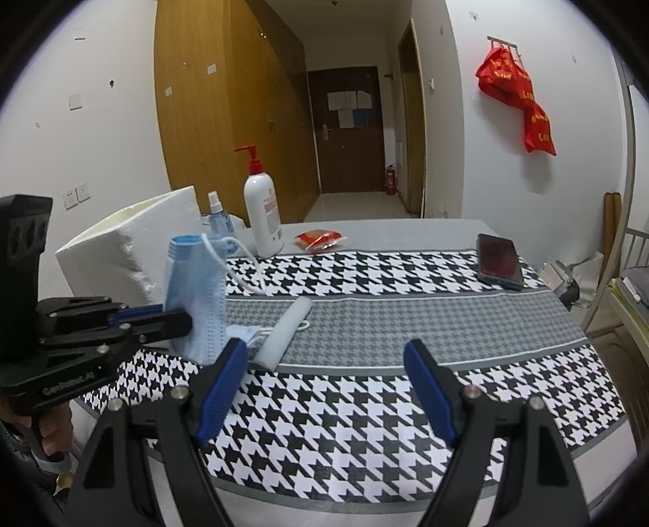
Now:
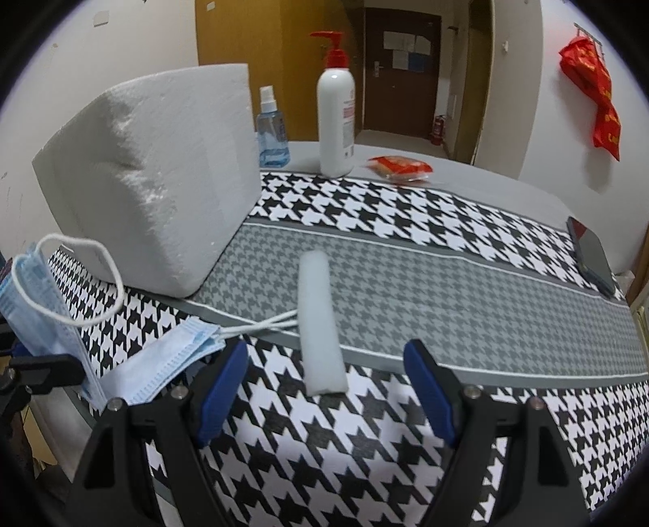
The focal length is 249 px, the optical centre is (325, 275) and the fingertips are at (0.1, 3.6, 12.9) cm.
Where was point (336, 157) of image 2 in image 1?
[266, 243]
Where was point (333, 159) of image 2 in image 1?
[264, 244]
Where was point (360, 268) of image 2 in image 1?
[277, 318]
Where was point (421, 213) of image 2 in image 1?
[327, 272]
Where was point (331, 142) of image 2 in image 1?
[260, 232]
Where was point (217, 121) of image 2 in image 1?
[178, 234]
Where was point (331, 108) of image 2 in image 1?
[255, 207]
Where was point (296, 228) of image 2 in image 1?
[239, 298]
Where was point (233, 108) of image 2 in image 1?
[188, 221]
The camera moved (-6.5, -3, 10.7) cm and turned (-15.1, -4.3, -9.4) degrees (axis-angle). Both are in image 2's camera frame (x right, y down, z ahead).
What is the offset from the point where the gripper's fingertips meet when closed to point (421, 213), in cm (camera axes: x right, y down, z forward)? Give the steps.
In image 1: (327, 272)
Lens distortion: too large to triangulate
Depth ~ 25.2 cm
Right of the camera ~ 10.5 cm
Down from the camera ~ -6.9 cm
From the fingertips = (right, down, depth) - fingertips = (10.5, -6.9, 25.2) - (0.1, 3.6, 12.9) = (10.4, -10.5, 12.3) cm
Between the fingers? no
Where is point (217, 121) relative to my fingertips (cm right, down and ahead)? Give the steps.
In image 1: (178, 234)
Lens distortion: too large to triangulate
Depth ~ 15.1 cm
Right of the camera ~ -8.3 cm
Down from the camera ~ -11.9 cm
From the fingertips = (right, down, depth) - fingertips = (-8.3, -11.9, 15.1) - (0.1, 3.6, 12.9) = (-8.4, -15.5, 2.2) cm
Between the fingers? no
